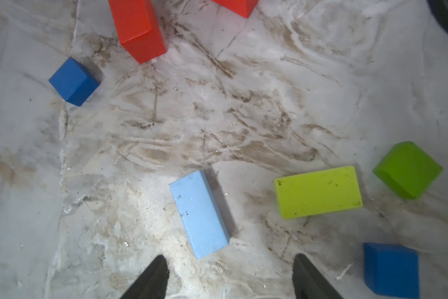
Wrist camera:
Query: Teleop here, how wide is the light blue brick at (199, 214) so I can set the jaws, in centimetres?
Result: Approx. 3.1 centimetres.
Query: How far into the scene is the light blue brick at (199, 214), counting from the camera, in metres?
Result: Approx. 0.155 metres.
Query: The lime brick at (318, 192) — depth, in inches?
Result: Approx. 5.8 inches.
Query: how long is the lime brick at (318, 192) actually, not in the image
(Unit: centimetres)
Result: Approx. 6.2 centimetres.
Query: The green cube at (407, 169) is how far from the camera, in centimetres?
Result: Approx. 14.1 centimetres.
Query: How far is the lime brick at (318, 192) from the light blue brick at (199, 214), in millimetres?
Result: Approx. 94 millimetres.
